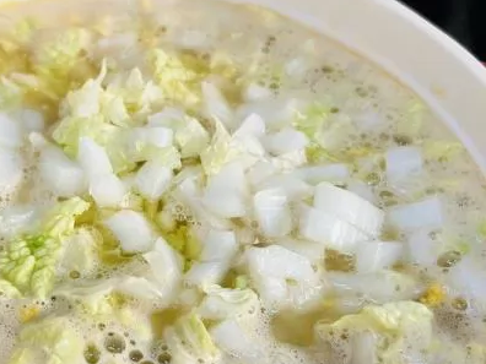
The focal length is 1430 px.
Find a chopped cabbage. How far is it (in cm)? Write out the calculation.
Location: (39, 251)
Edge pixels: (14, 286), (79, 197)
Apparent span = sqrt((79 - 14)**2 + (286 - 197)**2) = 110 px
Real span ~ 3.3 cm
Distance = focal length * real span / apparent span = 1430 * 3.3 / 110 = 42.9 cm
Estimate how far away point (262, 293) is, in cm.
42.5
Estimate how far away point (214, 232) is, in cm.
43.6
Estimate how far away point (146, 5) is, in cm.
48.4
